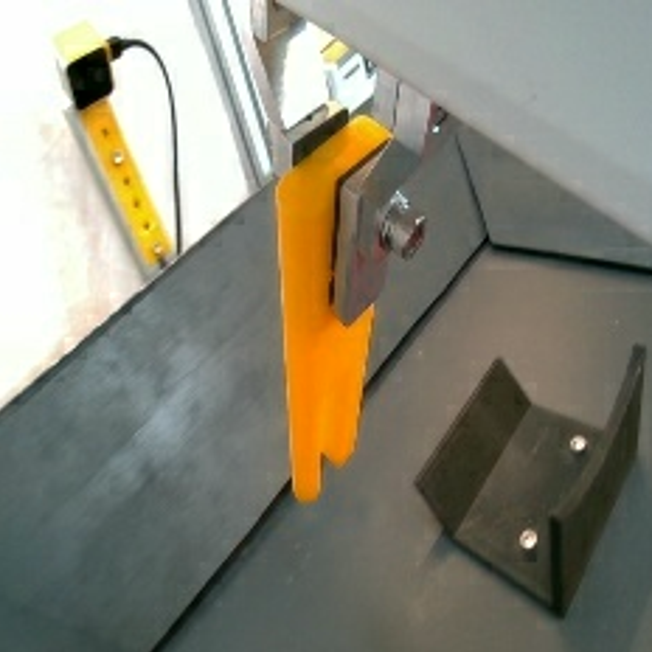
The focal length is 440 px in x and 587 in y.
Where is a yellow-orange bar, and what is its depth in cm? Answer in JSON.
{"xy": [324, 361], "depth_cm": 16.8}
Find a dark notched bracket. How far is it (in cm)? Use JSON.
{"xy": [529, 490], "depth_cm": 32.3}
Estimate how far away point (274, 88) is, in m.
0.115
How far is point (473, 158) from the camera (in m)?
0.562
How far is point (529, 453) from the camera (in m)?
0.341
